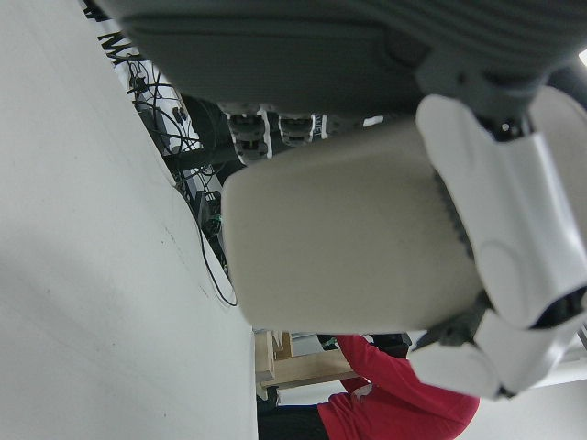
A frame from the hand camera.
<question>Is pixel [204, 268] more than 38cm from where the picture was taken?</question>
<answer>Yes.</answer>
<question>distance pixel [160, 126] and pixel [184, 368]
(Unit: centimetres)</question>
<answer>48.7cm.</answer>
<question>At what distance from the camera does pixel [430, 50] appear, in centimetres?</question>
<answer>7.0cm.</answer>
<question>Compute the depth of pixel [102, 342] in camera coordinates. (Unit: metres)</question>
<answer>0.426m.</answer>
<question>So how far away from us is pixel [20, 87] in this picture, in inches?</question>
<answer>14.6in.</answer>
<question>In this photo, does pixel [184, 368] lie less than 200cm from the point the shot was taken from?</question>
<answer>Yes.</answer>
